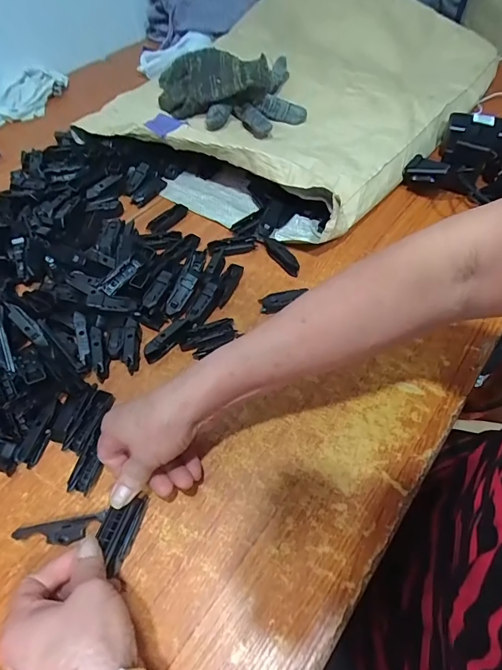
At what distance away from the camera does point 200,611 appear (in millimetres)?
317

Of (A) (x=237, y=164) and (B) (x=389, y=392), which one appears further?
(A) (x=237, y=164)

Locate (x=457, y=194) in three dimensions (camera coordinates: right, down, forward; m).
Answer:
(0.300, -0.204, 0.578)

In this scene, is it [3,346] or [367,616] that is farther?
[3,346]

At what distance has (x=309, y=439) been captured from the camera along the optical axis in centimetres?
39.4

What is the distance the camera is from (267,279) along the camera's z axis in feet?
1.692

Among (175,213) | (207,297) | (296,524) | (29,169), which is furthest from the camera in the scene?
(29,169)

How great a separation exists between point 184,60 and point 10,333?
483mm

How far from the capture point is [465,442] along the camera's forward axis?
0.459 metres

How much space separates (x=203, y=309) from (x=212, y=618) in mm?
300

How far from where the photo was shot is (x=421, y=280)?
281mm

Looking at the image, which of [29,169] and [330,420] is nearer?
[330,420]

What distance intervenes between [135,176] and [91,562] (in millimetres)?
532

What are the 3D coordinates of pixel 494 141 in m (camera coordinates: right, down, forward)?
(0.356, -0.282, 0.582)

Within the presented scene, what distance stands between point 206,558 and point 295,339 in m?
0.202

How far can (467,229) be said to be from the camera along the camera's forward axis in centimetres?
27.0

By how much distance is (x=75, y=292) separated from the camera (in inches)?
19.25

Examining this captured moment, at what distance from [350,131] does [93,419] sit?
55.6 cm

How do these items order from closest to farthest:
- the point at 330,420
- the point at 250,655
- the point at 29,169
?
the point at 250,655
the point at 330,420
the point at 29,169

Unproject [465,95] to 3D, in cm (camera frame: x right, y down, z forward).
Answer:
(37.6, -41.8, 69.6)

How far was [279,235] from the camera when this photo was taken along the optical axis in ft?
1.818

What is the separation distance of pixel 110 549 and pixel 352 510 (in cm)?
20.7

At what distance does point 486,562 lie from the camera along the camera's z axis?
9.82 inches
